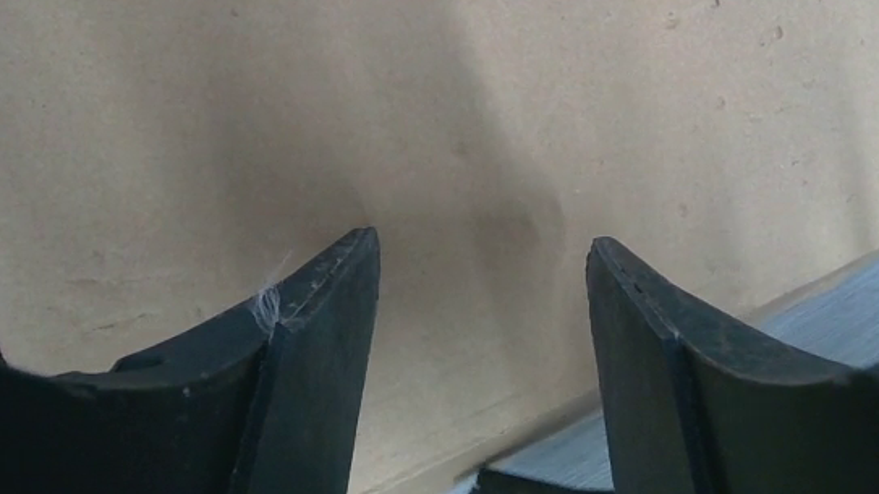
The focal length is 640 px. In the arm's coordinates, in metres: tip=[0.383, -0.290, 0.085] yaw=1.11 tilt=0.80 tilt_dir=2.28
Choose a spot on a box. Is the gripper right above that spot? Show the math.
Box: pixel (505, 18)
Going straight down, the gripper lands at: (470, 234)
Gap right in the image ≈ 0.008 m
Gap up in the image ≈ 0.051 m
Image right, in the arm's axes = (cos(yaw), sin(yaw)) = (cos(1.11), sin(1.11)) = (0.445, 0.896)
Image up, in the arm's axes = (-sin(yaw), cos(yaw)) = (-0.896, 0.445)
Move = gap right × image right + gap up × image up = 0.008 × (0.445, 0.896) + 0.051 × (-0.896, 0.445) = (-0.042, 0.030) m
Goal = tip + move = (0.383, -0.290) + (-0.042, 0.030) = (0.341, -0.260) m
Distance to move = √((-0.042)² + 0.030²) = 0.052 m
Lined up (within 0.02 m)? 0.052 ≥ 0.02, so no
